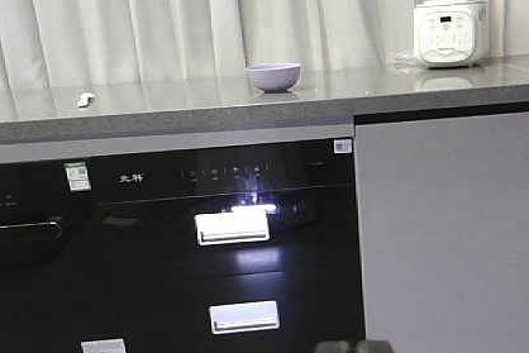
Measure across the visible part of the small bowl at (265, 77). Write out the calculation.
Actual size ~ 11.6 cm
Edges: (248, 77), (298, 77)
Size in pixels = 298 - 248 = 50 px
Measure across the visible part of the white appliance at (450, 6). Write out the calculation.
Actual size ~ 18.6 cm
Edges: (415, 7), (486, 6)
Size in pixels = sqrt((486 - 415)**2 + (7 - 6)**2) = 71 px
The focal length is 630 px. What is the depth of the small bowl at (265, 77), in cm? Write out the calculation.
Distance = focal length * actual size / size in pixels = 630 * 11.6 / 50 = 146.2 cm
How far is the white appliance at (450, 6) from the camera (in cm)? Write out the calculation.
Distance = focal length * actual size / size in pixels = 630 * 18.6 / 71 = 165.0 cm
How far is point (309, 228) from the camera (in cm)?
147.1
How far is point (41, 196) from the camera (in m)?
1.396
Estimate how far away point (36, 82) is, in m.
1.917
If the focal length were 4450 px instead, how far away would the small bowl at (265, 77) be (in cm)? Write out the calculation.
Distance = focal length * actual size / size in pixels = 4450 * 11.6 / 50 = 1032.4 cm
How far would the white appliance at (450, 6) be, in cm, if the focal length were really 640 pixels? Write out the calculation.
Distance = focal length * actual size / size in pixels = 640 * 18.6 / 71 = 167.7 cm
